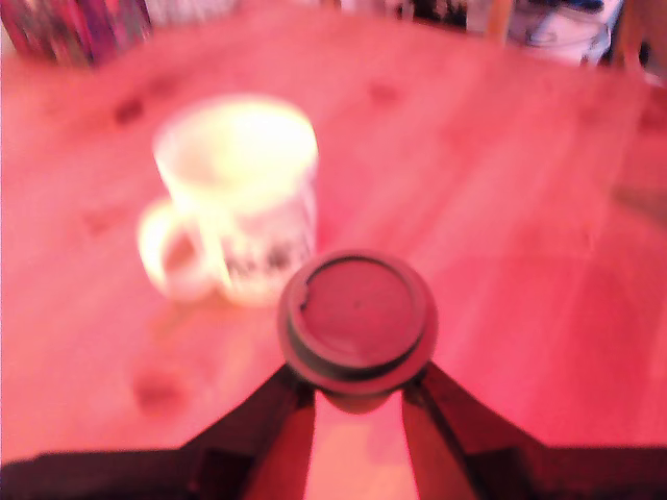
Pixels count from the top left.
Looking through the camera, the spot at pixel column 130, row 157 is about 15.1 in away.
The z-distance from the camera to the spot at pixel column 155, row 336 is 10.4 in.
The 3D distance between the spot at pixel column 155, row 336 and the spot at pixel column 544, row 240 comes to 9.7 in.
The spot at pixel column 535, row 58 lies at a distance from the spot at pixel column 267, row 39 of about 11.5 in.
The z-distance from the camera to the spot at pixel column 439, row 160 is 14.6 in.
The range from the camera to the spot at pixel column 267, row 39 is 21.3 in.
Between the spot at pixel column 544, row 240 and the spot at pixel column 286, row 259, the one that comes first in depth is the spot at pixel column 286, row 259.
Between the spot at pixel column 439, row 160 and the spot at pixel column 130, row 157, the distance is 9.8 in.
